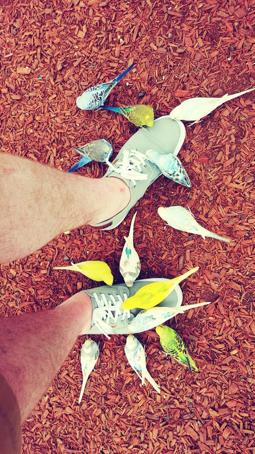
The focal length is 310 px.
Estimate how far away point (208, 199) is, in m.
0.710
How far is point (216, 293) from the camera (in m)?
0.709
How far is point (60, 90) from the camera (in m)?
0.743
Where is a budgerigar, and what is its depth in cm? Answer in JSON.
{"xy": [157, 317], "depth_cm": 62.4}
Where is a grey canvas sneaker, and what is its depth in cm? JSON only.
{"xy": [139, 163], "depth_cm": 67.8}
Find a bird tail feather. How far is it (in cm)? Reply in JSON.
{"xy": [186, 307], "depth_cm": 60.4}
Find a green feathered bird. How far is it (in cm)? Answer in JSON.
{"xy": [136, 114], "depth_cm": 67.3}
